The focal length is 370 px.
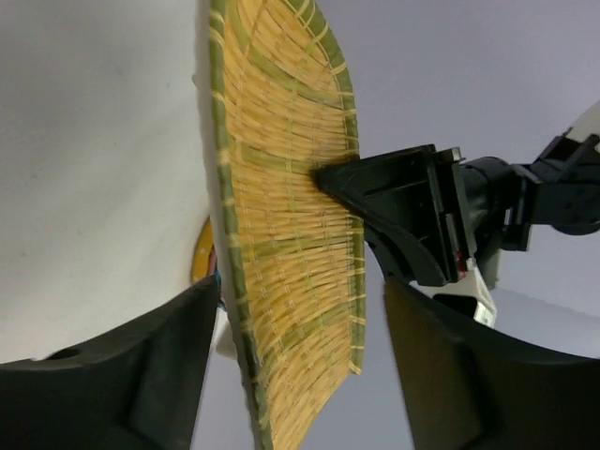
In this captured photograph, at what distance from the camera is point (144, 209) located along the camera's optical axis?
1.244 feet

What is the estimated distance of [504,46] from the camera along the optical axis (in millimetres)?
598

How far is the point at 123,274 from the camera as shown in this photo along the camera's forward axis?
375 millimetres

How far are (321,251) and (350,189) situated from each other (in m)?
0.044

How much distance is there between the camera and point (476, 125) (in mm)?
695

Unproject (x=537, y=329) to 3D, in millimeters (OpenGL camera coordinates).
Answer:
(538, -235, -843)

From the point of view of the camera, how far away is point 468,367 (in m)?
0.073

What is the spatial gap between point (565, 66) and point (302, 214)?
62.2cm

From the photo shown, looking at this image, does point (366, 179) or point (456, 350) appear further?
point (366, 179)

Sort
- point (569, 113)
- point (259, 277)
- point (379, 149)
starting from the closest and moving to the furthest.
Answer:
1. point (259, 277)
2. point (569, 113)
3. point (379, 149)

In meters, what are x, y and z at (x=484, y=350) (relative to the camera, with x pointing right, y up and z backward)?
(0.036, -0.025, -0.073)

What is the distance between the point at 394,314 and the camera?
13.3 cm

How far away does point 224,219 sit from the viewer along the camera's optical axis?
0.367 ft

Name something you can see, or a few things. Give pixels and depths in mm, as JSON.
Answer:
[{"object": "yellow-orange plate", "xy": [199, 256], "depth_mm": 519}]

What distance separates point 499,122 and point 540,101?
7.0cm

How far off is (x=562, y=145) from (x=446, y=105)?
1.399 ft

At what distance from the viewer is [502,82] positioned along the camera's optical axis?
63.4 centimetres

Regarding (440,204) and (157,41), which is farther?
(157,41)
